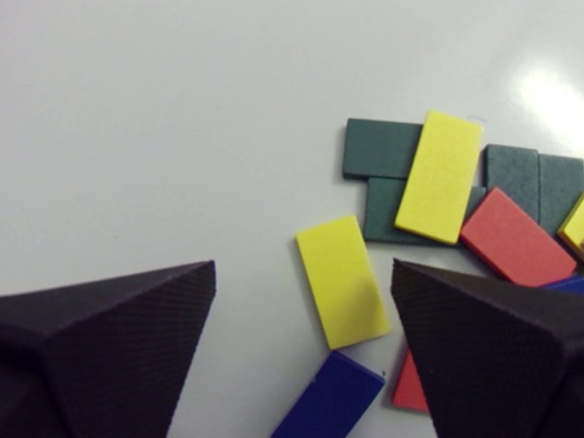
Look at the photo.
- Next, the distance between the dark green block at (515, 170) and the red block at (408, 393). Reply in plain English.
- The vector from the dark green block at (515, 170) to the red block at (408, 393) has a length of 8.5 cm.
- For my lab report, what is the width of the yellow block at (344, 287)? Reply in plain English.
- The yellow block at (344, 287) is roughly 2.1 cm across.
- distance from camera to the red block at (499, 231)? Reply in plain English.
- Looking through the camera, the red block at (499, 231) is about 11.7 cm away.
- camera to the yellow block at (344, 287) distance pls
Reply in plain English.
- The depth of the yellow block at (344, 287) is 12.5 cm.
